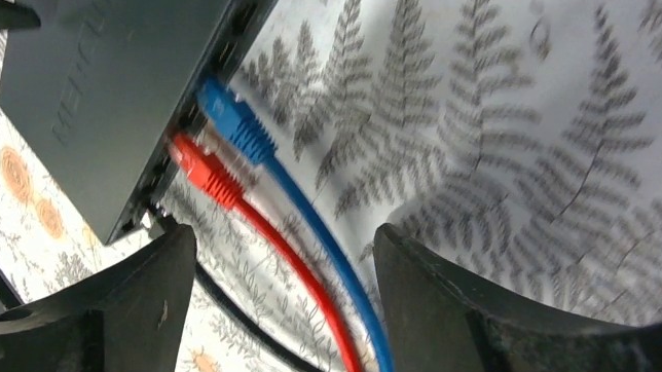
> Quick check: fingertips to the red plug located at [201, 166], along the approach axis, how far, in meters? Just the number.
0.032
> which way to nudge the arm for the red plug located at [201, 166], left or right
left
